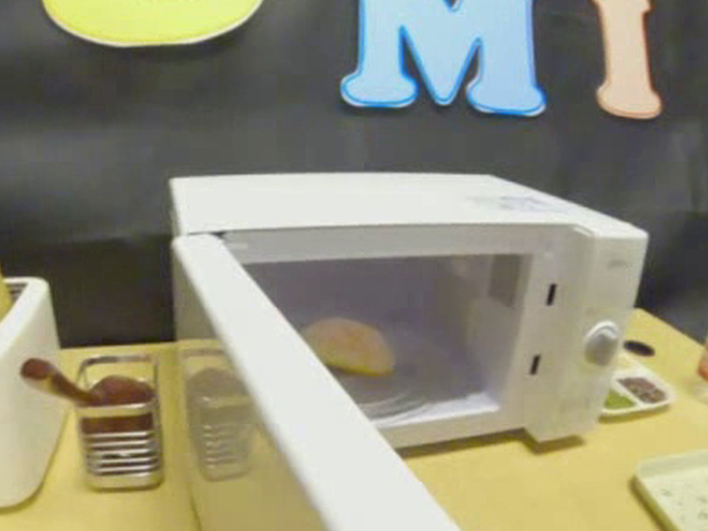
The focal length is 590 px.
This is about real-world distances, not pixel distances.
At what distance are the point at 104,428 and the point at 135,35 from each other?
550 mm

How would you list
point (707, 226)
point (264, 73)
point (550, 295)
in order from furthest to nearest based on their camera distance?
1. point (707, 226)
2. point (264, 73)
3. point (550, 295)

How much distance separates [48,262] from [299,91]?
43.5cm

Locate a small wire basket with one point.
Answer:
[119, 431]

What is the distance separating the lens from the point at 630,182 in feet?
3.37

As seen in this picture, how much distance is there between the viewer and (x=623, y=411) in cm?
67.4

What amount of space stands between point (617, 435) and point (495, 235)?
353 millimetres

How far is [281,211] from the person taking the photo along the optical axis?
1.601 feet

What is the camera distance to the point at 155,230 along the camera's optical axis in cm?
72.0

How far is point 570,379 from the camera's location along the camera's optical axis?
570mm

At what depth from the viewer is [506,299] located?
1.937 feet

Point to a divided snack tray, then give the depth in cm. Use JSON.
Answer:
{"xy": [634, 393], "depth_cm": 71.7}

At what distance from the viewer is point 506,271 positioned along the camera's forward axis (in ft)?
1.92

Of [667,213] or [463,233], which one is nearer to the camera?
[463,233]

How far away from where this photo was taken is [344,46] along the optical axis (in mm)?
790

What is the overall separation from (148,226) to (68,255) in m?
0.12

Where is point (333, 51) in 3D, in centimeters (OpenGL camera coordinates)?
(-1.4, 34.8, -78.7)

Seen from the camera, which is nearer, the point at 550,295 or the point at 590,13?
the point at 550,295

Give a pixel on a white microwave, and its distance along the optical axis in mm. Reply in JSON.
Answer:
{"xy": [465, 215], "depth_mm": 517}

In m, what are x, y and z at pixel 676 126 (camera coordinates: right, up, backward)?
(0.676, 0.336, -1.035)
